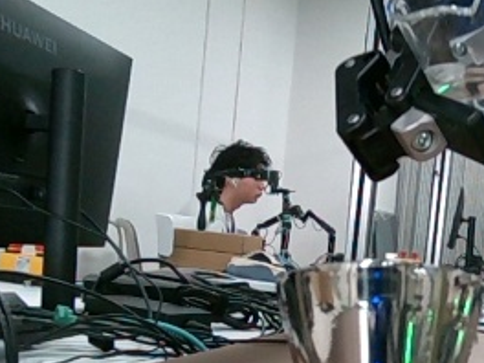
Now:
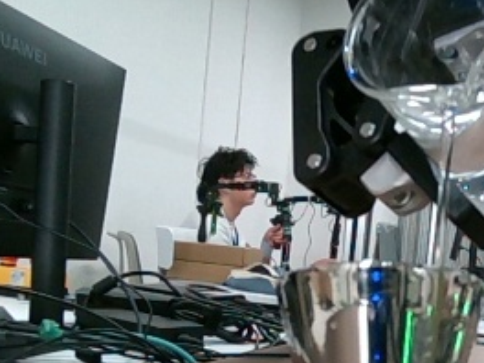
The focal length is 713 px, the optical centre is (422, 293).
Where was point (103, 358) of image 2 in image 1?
[116, 343]
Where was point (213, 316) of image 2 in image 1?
[220, 303]
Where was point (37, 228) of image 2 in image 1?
[49, 215]
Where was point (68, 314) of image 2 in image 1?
[78, 300]
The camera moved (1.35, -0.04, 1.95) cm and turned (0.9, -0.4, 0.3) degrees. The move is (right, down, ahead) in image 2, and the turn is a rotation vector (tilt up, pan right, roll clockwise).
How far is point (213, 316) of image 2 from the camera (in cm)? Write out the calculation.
Same point in image 1: (220, 303)
Lens distortion: small
With the camera's turn undone = (220, 303) rotated by (-0.9, 0.4, -0.3) degrees = (225, 315)
Shift in x = 225 - 213 = 12 px
Pixels from centre = 225 - 422 = -197 px
Depth = (focal length * move right - pixels from centre * move ahead) / shift = (713 * 1.35 - (-197) * 1.95) / 12 = (962.55 - (-384.15)) / 12 = 1346.7 / 12 = 112.2 cm
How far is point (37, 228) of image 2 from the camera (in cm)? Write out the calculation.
Same point in image 1: (49, 215)
Lens distortion: small
With the camera's turn undone = (49, 215) rotated by (-0.9, 0.4, -0.3) degrees = (56, 229)
Shift in x = 56 - 37 = 19 px
Pixels from centre = 56 - 422 = -366 px
Depth = (focal length * move right - pixels from centre * move ahead) / shift = (713 * 1.35 - (-366) * 1.95) / 19 = (962.55 - (-713.7)) / 19 = 1676.25 / 19 = 88.2 cm
